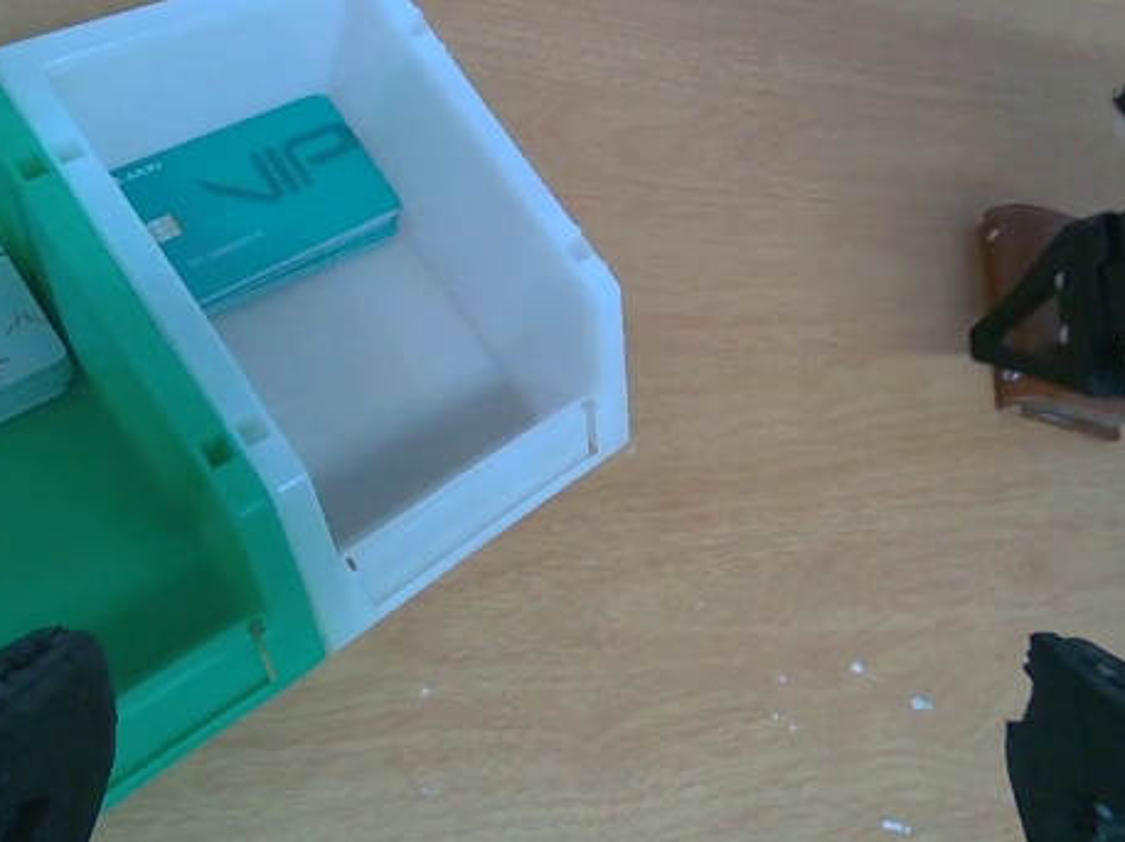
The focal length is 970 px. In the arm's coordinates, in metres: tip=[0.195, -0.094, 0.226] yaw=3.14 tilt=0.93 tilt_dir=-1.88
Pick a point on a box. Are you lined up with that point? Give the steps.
Box: at (422, 390)
Where the gripper would land if lowered straight down: (286, 741)
Offset right in the picture ≈ 0.033 m
Offset up in the picture ≈ 0.117 m
Picture right, in the arm's axes = (cos(yaw), sin(yaw)) = (cos(3.14), sin(3.14)) = (-1.000, 0.002)
Picture up, in the arm's axes = (-sin(yaw), cos(yaw)) = (-0.002, -1.000)
Move = offset right × picture right + offset up × picture up = 0.033 × (-1.000, 0.002) + 0.117 × (-0.002, -1.000) = (-0.033, -0.117) m
New position = tip + move = (0.195, -0.094) + (-0.033, -0.117) = (0.162, -0.211) m
Length of the move = √((-0.033)² + (-0.117)²) = 0.122 m
Lined up (within 0.02 m)? 0.122 ≥ 0.02, so no
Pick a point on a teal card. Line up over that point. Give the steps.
Teal card: at (274, 195)
Where the gripper would land if lowered straight down: (286, 741)
Offset right in the picture ≈ -0.027 m
Offset up in the picture ≈ 0.173 m
Picture right, in the arm's axes = (cos(yaw), sin(yaw)) = (cos(3.14), sin(3.14)) = (-1.000, 0.002)
Picture up, in the arm's axes = (-sin(yaw), cos(yaw)) = (-0.002, -1.000)
Move = offset right × picture right + offset up × picture up = -0.027 × (-1.000, 0.002) + 0.173 × (-0.002, -1.000) = (0.027, -0.173) m
New position = tip + move = (0.195, -0.094) + (0.027, -0.173) = (0.222, -0.267) m
Length of the move = √(0.027² + (-0.173)²) = 0.175 m
Lined up to begin with (within 0.02 m)? 0.175 ≥ 0.02, so no
